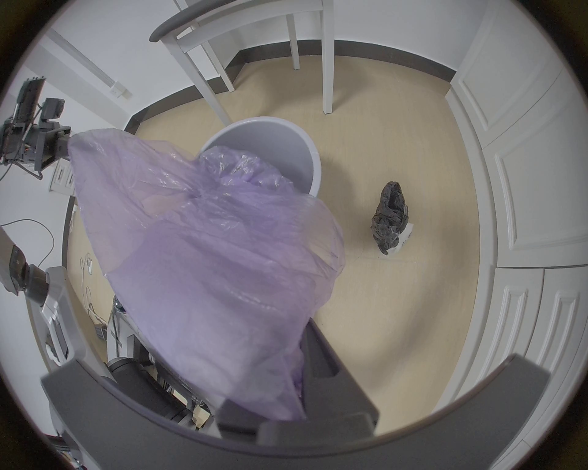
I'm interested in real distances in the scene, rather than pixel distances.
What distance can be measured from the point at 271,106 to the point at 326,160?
0.340 m

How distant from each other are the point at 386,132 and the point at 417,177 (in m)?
0.190

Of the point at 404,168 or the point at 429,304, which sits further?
the point at 404,168

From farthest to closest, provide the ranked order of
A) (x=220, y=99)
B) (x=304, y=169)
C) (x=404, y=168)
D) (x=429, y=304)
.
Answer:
(x=220, y=99), (x=404, y=168), (x=429, y=304), (x=304, y=169)

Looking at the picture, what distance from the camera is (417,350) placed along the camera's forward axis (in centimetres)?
34.1

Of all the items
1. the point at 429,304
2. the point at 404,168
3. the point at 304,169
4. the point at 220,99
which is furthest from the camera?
the point at 220,99

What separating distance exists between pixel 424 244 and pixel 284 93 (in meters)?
0.758

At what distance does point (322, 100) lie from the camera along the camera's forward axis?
0.489m

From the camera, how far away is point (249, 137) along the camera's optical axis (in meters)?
0.264

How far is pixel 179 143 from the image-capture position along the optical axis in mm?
570

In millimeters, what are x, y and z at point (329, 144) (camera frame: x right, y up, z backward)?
(115, 290, -460)

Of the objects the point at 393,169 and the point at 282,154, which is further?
the point at 393,169

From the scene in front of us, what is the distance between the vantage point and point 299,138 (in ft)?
0.729

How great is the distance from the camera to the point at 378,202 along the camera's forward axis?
417mm

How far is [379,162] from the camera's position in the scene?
16.90 inches

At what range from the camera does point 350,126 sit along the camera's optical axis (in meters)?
0.459

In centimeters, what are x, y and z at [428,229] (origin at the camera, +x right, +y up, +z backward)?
(40.5, 1.7, -38.3)

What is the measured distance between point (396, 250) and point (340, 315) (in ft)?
0.752

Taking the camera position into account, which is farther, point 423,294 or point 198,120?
point 198,120

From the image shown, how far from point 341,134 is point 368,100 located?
22.9 cm

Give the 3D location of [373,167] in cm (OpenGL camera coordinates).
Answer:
(24.5, 20.7, -43.1)

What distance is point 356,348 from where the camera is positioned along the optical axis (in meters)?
0.375

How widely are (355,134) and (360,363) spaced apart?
72.2 centimetres
